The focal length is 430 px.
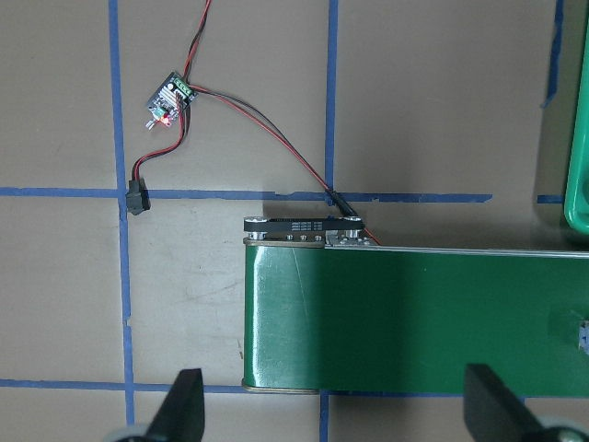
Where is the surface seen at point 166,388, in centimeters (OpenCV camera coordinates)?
(-16.1, 20.4, 52.6)

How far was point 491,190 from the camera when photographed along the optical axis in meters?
0.487

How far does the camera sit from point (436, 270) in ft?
1.401

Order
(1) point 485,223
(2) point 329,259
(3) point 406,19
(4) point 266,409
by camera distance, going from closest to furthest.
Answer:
(2) point 329,259 < (3) point 406,19 < (1) point 485,223 < (4) point 266,409

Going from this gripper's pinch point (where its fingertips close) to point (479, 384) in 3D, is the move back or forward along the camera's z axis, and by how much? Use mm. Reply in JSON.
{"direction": "back", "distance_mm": 29}

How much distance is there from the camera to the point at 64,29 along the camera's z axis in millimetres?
468

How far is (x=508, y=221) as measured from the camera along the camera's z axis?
1.616ft

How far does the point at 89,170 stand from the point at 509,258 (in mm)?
464

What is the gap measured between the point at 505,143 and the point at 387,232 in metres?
0.165

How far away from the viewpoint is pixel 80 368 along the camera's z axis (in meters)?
0.524

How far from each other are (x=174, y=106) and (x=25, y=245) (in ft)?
0.804

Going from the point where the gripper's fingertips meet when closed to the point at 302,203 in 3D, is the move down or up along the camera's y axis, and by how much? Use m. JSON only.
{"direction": "up", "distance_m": 0.079}

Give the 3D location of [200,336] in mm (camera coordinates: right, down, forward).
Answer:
(-117, 138, 517)

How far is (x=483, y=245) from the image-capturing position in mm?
496

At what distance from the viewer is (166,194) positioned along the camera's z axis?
1.615 feet

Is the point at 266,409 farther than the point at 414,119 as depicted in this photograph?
Yes

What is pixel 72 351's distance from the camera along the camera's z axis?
52.1 centimetres

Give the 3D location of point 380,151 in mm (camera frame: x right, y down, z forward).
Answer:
(94, -80, 482)

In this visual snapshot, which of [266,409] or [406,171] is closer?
[406,171]

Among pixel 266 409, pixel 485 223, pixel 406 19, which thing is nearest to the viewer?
pixel 406 19

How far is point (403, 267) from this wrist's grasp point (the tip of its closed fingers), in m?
0.283

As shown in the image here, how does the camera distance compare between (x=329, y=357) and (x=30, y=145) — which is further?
(x=30, y=145)

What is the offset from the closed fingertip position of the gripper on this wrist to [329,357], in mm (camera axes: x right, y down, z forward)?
(21, 82, 279)

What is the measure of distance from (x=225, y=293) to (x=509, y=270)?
0.310m

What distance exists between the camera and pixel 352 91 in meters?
0.473

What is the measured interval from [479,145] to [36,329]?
1.857 feet

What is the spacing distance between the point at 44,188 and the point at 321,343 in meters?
0.361
